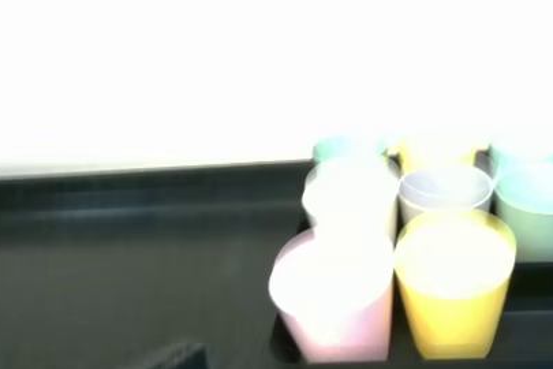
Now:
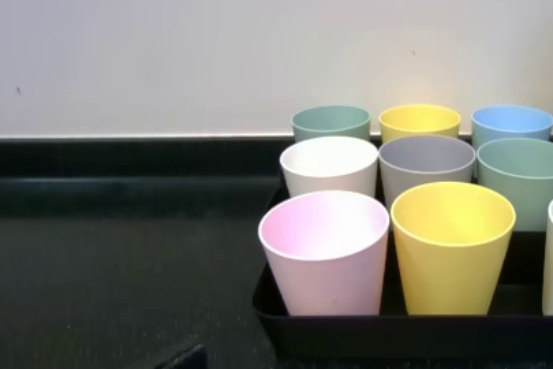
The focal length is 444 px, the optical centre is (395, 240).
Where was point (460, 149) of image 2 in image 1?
[477, 182]
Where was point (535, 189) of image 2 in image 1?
[551, 221]
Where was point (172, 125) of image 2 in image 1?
[197, 153]
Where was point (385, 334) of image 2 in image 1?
out of view
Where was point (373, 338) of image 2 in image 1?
out of view
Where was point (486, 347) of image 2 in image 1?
out of view
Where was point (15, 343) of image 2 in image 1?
out of view
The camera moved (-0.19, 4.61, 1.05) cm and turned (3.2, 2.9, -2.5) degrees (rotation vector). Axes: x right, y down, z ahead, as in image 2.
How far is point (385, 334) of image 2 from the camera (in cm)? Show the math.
Match in image 1: out of view, so can't triangulate
Estimated depth ≈ 26.8 cm
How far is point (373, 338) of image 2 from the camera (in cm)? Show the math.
Match in image 1: out of view, so can't triangulate
Estimated depth ≈ 27.0 cm
